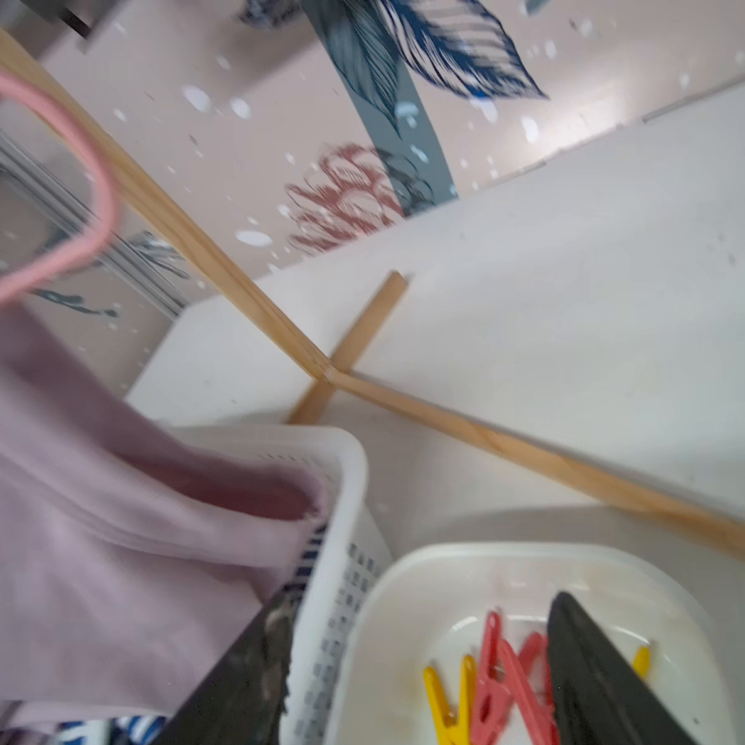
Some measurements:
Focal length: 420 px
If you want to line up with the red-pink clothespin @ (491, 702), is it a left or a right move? The red-pink clothespin @ (491, 702) lies to the gripper's right.
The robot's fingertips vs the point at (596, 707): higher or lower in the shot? In the shot, the robot's fingertips appear higher than the point at (596, 707).
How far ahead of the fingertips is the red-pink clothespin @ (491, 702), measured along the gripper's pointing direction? The forward offset of the red-pink clothespin @ (491, 702) from the gripper's fingertips along the gripper's pointing direction is 5.6 cm.
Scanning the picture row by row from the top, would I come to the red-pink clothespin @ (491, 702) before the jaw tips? No.
